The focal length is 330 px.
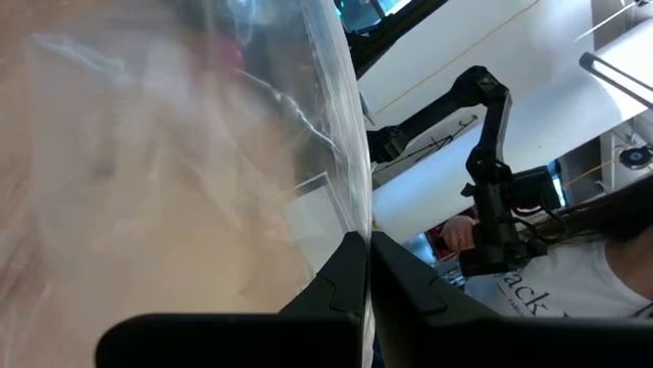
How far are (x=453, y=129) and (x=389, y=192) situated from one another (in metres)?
0.971

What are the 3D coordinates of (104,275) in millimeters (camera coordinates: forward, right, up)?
(221, -152, -59)

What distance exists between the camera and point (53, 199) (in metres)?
0.220

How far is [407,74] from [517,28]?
99.9cm

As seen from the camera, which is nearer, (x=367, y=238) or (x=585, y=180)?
(x=367, y=238)

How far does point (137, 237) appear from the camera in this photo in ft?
0.832

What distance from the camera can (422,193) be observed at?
2511 mm

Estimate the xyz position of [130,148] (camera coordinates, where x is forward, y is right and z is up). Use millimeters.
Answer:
(281, -171, 33)

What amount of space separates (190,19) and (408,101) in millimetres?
3051

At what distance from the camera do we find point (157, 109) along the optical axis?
1.000 feet

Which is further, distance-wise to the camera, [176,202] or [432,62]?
[432,62]

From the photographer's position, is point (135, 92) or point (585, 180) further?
point (585, 180)

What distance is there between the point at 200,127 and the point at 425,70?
3050 mm

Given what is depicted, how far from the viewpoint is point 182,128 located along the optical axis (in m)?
0.311

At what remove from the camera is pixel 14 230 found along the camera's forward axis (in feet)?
0.631

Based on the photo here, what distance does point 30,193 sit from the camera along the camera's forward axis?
0.210 m

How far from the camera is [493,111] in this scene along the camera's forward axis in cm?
82.0
